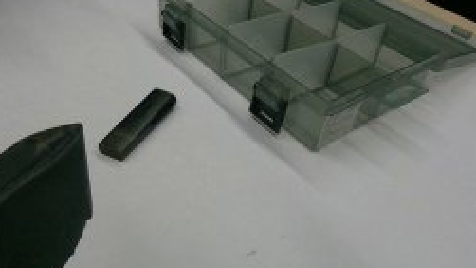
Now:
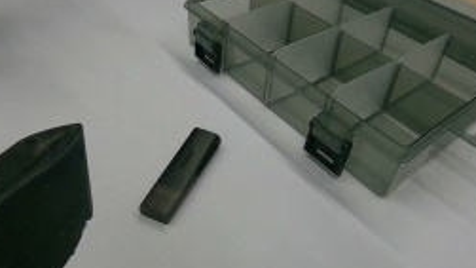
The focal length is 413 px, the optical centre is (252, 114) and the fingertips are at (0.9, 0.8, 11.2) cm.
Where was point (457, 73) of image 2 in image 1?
[393, 58]
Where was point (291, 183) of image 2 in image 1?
[234, 136]
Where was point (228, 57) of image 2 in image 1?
[192, 37]
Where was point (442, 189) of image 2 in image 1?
[367, 148]
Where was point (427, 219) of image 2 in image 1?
[352, 170]
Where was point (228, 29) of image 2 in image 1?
[191, 10]
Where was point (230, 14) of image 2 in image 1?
out of view
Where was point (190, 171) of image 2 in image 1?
[146, 120]
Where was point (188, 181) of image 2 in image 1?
[143, 128]
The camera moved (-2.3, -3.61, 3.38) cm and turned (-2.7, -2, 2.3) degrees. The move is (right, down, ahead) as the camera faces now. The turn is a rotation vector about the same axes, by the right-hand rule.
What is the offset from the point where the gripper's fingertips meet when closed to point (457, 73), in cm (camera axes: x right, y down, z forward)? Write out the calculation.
Same point in image 1: (393, 58)
Lens distortion: small
Without the rotation = (393, 58) rotated by (2.7, 2, -2.3) degrees = (408, 31)
Parallax in x = 408 - 457 = -49 px
Pixels from centre = 408 - 252 = 156 px
Depth = (focal length * move right - pixels from centre * move ahead) / parallax = (413 * (-2.3) - 156 * 3.38) / (-49) = (-949.9 - 527.28) / (-49) = -1477.18 / (-49) = 30.1 cm
Right of the camera = (x - centre x) * depth / focal length = (457 - 252) * 30.1 / 413 = 14.9 cm
Down from the camera = (y - centre y) * depth / focal length = (73 - 114) * 30.1 / 413 = -3.0 cm
Offset = (right, down, depth) - fingertips = (14.9, -3.0, 30.1) - (0.9, 0.8, 11.2) = (14.0, -3.8, 18.9) cm
If I closed now, would that point be between the fingertips? no
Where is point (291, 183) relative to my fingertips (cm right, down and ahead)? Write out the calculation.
Same point in image 1: (234, 136)
Lens distortion: small
Without the rotation = (234, 136) rotated by (2.7, 2, -2.3) degrees = (249, 117)
Parallax in y = 117 - 183 = -66 px
Pixels from centre = 117 - 114 = 3 px
Depth = (focal length * move down - pixels from centre * move ahead) / parallax = (413 * (-3.61) - 3 * 3.38) / (-66) = (-1490.93 - 10.14) / (-66) = -1501.07 / (-66) = 22.7 cm
Right of the camera = (x - centre x) * depth / focal length = (291 - 252) * 22.7 / 413 = 2.1 cm
Down from the camera = (y - centre y) * depth / focal length = (183 - 114) * 22.7 / 413 = 3.8 cm
Offset = (right, down, depth) - fingertips = (2.1, 3.8, 22.7) - (0.9, 0.8, 11.2) = (1.2, 3.0, 11.5) cm
If I closed now, would that point be between the fingertips? no
